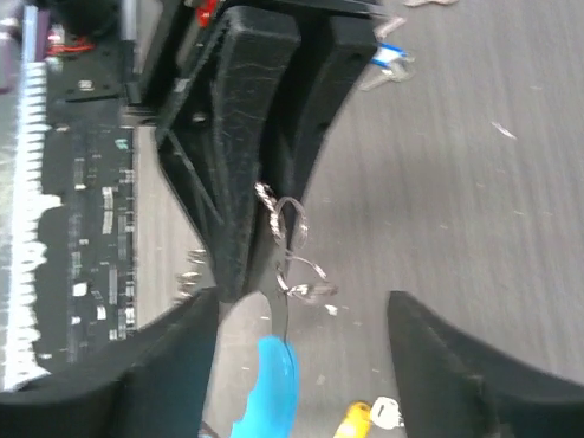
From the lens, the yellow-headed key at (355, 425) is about 39 cm away.
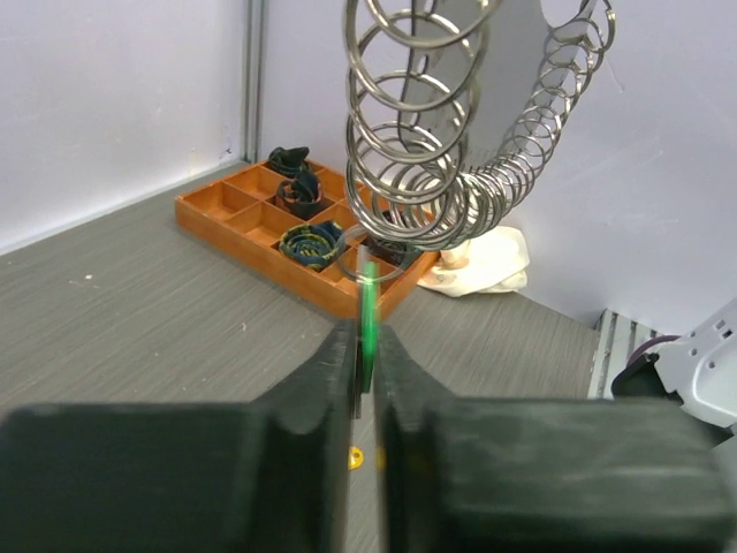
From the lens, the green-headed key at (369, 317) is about 12 cm away.
